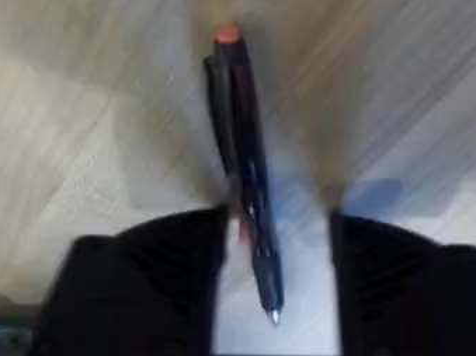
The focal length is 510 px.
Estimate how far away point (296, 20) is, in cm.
15.7
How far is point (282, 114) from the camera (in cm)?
17.8
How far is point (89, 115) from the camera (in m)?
0.179
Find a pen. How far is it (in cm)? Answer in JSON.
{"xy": [245, 163], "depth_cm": 17.9}
